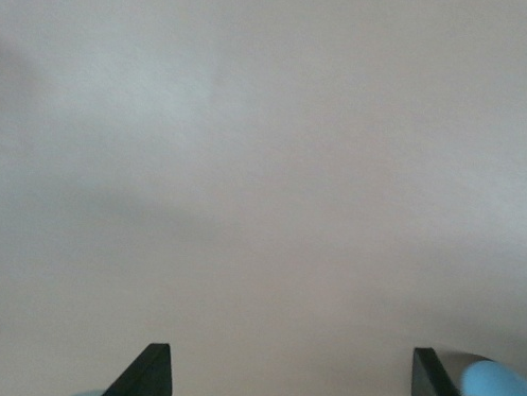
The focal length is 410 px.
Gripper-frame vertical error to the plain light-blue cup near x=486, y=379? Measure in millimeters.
down: 132 mm
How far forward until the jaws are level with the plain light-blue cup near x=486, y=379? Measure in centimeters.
25.2 cm
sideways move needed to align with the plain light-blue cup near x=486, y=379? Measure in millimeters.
right: 185 mm
